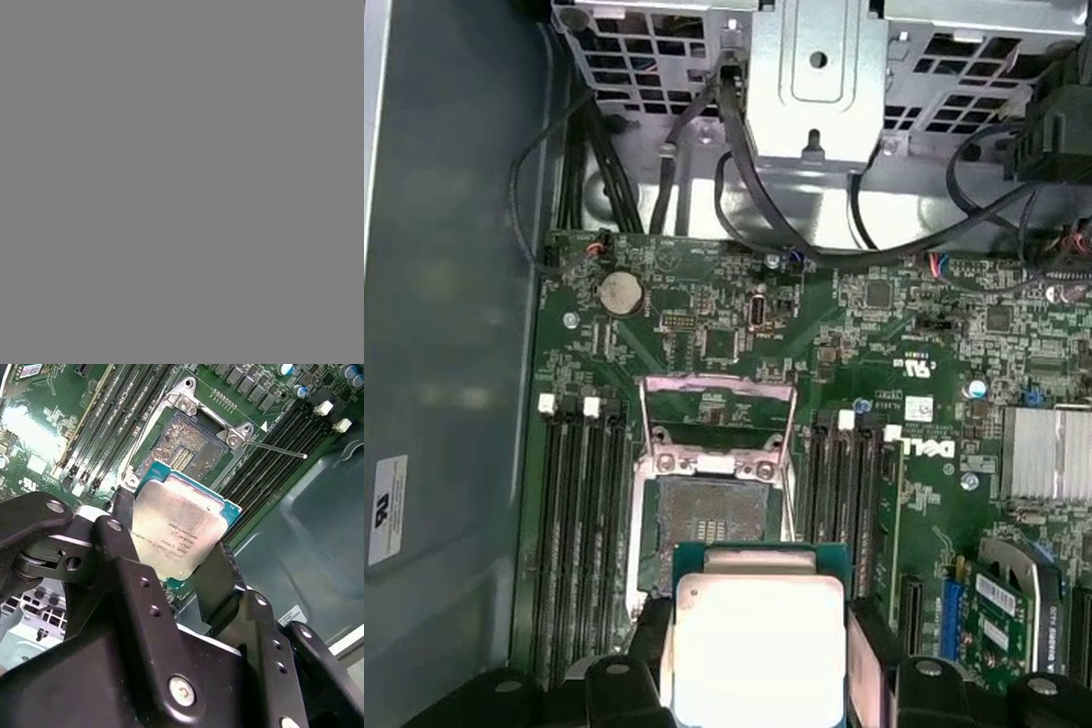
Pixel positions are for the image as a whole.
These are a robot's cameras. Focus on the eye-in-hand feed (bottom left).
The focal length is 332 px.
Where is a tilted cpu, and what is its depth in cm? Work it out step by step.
Location: (186, 519)
Opposite edges: (133, 502), (212, 549)
Size in the image = √((212 - 133)² + (549 - 502)²) = 92 px
Actual size ≈ 4.3 cm
Depth = focal length · actual size / size in the image = 332 · 4.3 / 92 = 15.5 cm
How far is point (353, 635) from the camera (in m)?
0.159
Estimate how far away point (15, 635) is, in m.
0.259
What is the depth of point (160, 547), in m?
0.155
